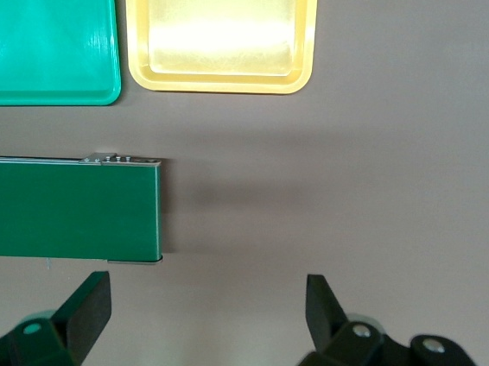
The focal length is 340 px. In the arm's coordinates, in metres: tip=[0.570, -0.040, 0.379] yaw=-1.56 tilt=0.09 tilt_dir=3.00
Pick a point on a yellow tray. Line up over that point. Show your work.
Yellow tray: at (220, 21)
Where the gripper would land: (227, 149)
Gap right in the image ≈ -0.007 m
Gap up in the image ≈ 0.193 m
Image right, in the arm's axes = (cos(yaw), sin(yaw)) = (cos(-1.56), sin(-1.56)) = (0.011, -1.000)
Image up, in the arm's axes = (-sin(yaw), cos(yaw)) = (1.000, 0.011)
Move = gap right × image right + gap up × image up = -0.007 × (0.011, -1.000) + 0.193 × (1.000, 0.011) = (0.193, 0.009) m
Goal = tip + move = (0.570, -0.040) + (0.193, 0.009) = (0.763, -0.031) m
Distance to move = √(0.193² + 0.009²) = 0.193 m
Lined up to begin with (within 0.02 m)? 0.193 ≥ 0.02, so no
